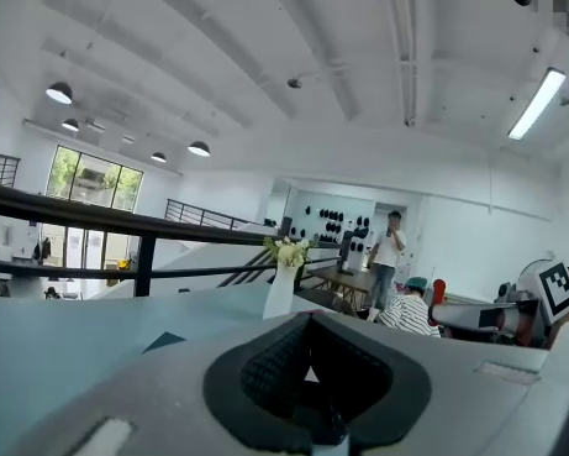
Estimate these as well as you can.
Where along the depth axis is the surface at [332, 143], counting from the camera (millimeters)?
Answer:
3681 mm
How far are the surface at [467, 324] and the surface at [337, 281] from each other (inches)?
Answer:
63.4 in
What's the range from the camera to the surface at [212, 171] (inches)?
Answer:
219.1 in
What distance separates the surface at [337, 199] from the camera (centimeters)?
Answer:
515.4 cm
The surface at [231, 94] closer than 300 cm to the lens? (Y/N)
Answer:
N
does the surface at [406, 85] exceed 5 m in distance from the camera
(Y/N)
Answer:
N
